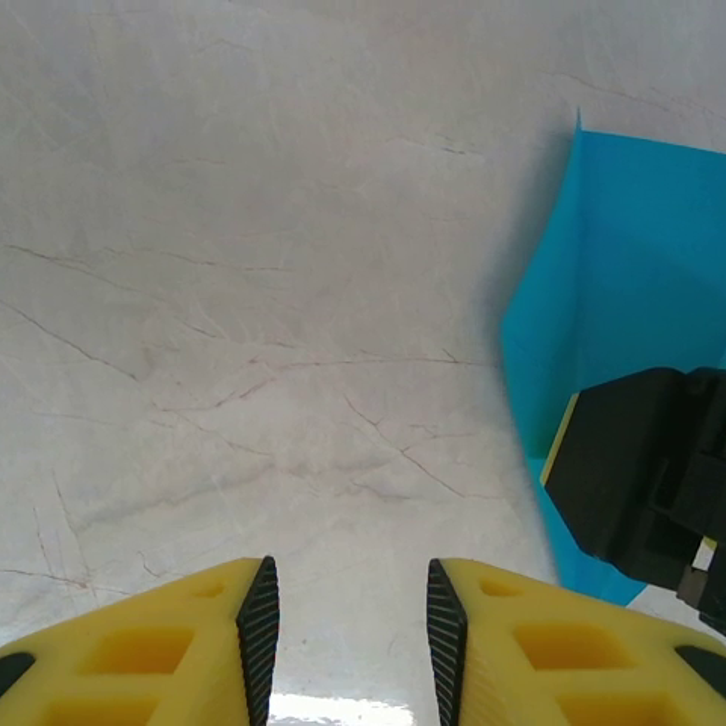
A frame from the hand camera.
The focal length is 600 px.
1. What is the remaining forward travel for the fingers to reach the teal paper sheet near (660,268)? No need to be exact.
18 cm.
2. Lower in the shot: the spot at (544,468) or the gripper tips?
The gripper tips.
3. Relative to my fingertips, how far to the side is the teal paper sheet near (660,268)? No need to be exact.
Right 14 cm.
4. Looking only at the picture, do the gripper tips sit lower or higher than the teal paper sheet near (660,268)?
Lower.
